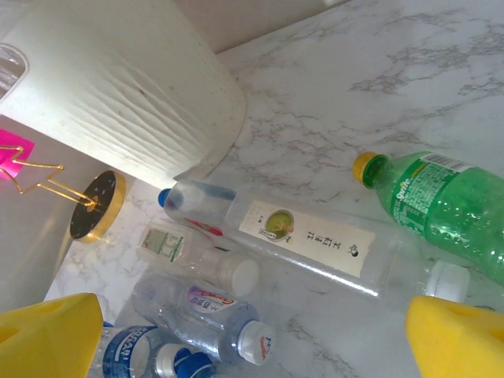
### Will moving the gripper forward by 16 cm undershoot the white cap @ 256,340 at the fingertips? Return JSON.
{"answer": false}

### Horizontally in the photo, is the path from the white cap @ 256,340 to the yellow cap @ 365,157 to the right or to the left? Return JSON.
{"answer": "right"}

### Which vertical direction in the image is the blue cap @ 161,198 from the white cap @ 256,340? Answer up or down. Return JSON.
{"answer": "up"}

